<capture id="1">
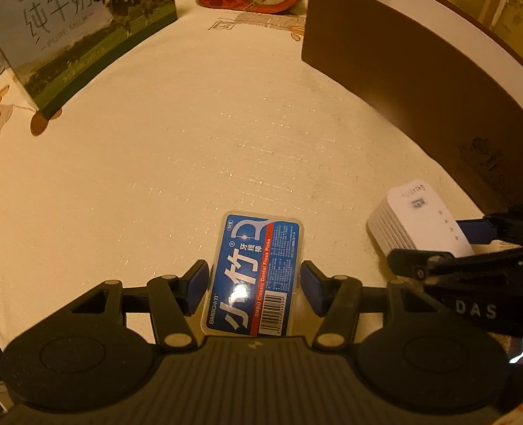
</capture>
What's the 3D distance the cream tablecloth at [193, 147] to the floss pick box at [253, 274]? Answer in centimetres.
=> 14.0 cm.
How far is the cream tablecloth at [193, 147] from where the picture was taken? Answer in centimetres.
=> 23.0 cm.
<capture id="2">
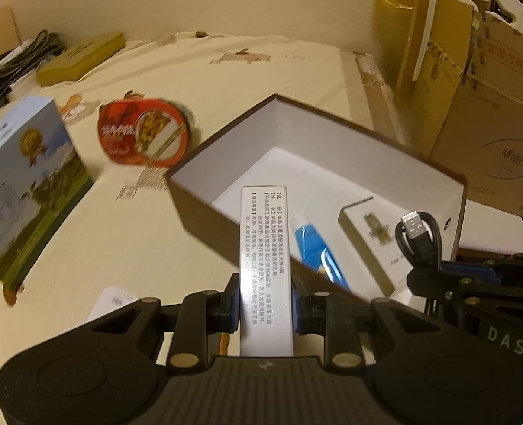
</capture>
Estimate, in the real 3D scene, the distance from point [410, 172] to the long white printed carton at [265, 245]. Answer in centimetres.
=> 33.7 cm.
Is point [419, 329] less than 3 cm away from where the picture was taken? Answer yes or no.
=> No.
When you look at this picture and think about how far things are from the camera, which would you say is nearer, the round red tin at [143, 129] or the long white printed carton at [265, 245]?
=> The long white printed carton.
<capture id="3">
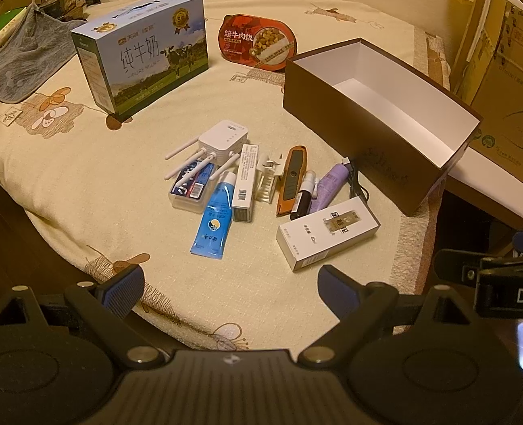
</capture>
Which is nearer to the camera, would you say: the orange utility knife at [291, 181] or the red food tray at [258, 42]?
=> The orange utility knife.
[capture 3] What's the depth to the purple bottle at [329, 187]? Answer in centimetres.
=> 47.8 cm.
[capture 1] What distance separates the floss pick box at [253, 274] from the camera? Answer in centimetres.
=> 14.5 cm.
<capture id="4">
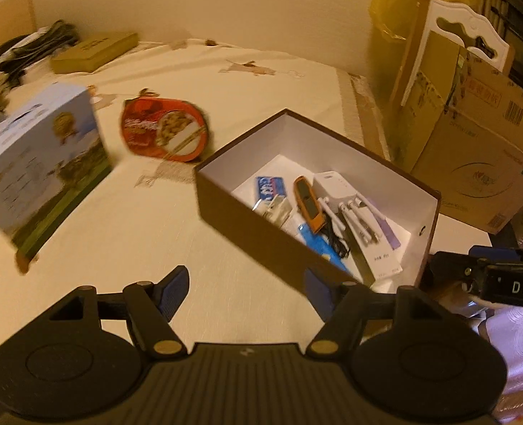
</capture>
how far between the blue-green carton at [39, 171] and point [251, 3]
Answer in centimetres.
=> 101.8 cm.
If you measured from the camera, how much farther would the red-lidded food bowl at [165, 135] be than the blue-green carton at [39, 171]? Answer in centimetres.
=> 18.9 cm.
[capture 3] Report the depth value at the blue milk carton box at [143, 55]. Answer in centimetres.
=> 51.9 cm.
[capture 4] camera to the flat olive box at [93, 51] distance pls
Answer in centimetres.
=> 83.9 cm.
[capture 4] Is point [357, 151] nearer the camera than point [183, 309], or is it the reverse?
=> Point [183, 309].
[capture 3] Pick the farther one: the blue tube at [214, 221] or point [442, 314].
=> The blue tube at [214, 221].
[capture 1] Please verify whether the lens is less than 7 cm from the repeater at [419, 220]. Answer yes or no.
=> No.
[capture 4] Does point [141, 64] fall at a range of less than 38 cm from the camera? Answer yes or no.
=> No.
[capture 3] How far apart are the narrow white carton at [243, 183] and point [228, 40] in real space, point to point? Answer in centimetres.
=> 47.0 cm.
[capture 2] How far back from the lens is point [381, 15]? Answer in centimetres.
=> 76.0 cm.
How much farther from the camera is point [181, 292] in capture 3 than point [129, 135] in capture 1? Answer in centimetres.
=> 15.3 cm.
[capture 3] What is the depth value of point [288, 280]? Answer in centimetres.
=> 41.0 cm.
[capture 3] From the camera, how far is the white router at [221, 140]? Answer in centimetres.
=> 49.2 cm.
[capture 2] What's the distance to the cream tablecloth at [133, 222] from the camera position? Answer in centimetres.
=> 43.0 cm.
